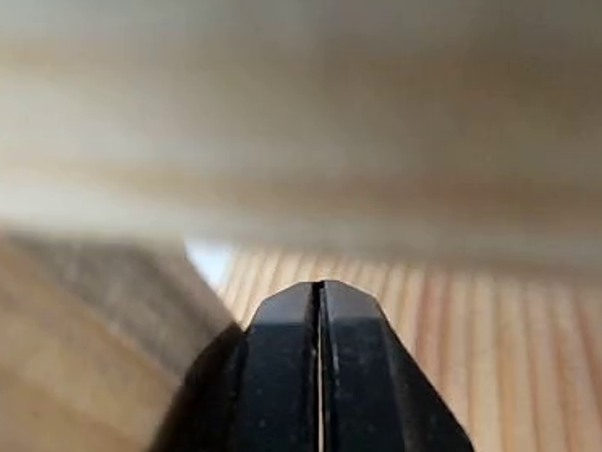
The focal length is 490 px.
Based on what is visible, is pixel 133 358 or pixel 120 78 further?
pixel 133 358

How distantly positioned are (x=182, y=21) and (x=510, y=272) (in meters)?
0.049

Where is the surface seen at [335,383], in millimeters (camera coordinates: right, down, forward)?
(5, 21, 65)

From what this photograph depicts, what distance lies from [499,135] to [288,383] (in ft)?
0.131

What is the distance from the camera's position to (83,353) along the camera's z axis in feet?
0.211

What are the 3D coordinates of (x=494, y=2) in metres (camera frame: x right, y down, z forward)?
(0.018, -0.020, 0.047)

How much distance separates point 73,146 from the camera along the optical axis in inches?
2.08

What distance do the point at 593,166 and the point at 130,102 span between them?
0.048 metres

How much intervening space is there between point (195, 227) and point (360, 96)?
25 millimetres

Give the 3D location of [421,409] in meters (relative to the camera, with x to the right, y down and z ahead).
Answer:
(0.016, 0.024, 0.062)

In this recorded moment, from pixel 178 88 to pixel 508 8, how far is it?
3.2 centimetres

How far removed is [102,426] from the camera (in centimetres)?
6.3

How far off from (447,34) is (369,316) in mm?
45

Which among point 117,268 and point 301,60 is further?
point 117,268

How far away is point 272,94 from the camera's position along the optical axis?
0.159 feet

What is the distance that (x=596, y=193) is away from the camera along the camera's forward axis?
54 mm

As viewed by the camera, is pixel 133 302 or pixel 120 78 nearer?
pixel 120 78

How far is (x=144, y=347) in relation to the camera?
0.070 meters

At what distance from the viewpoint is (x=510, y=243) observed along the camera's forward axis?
60 mm

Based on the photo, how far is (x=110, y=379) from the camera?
6.6cm

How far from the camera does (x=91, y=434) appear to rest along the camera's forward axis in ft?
0.204
